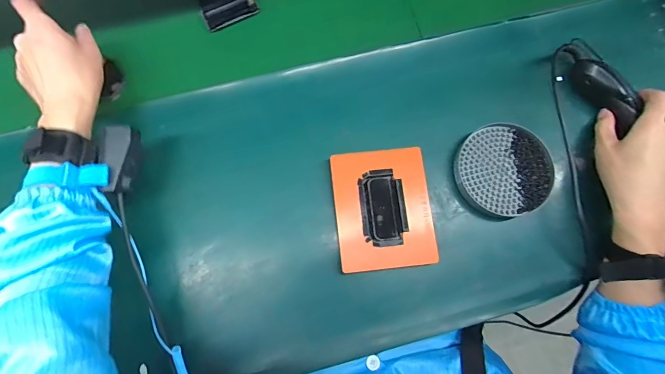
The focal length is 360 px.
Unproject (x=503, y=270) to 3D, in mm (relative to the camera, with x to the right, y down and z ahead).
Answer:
(197, 95, 415)

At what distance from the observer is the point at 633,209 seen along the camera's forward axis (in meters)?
0.383

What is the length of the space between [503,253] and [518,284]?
37 millimetres

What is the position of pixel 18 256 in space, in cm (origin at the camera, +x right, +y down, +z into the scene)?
(-25.4, 5.6, 29.2)

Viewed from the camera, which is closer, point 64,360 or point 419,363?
point 64,360

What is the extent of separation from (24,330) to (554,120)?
1.784 ft

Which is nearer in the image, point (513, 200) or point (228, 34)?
point (513, 200)

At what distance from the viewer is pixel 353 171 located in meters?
0.424

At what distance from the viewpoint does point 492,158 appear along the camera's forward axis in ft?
1.430

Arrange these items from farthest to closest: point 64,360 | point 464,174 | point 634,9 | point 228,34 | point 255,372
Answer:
point 228,34
point 634,9
point 464,174
point 255,372
point 64,360

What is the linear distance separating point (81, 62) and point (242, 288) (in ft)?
0.991

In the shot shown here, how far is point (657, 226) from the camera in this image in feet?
1.221

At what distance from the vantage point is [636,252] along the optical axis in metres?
0.379

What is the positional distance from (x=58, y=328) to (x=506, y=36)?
1.832 feet

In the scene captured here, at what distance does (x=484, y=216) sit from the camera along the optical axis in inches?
16.73

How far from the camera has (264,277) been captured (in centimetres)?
41.8

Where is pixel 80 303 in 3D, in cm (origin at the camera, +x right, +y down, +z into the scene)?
(-21.5, 9.9, 31.0)

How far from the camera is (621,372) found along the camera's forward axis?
0.387 m

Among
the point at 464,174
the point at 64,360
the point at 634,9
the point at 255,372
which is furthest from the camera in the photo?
the point at 634,9

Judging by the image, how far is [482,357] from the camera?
0.508m

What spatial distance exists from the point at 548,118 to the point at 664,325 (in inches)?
9.56

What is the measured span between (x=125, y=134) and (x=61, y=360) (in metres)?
0.204

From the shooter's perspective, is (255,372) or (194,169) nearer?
(255,372)
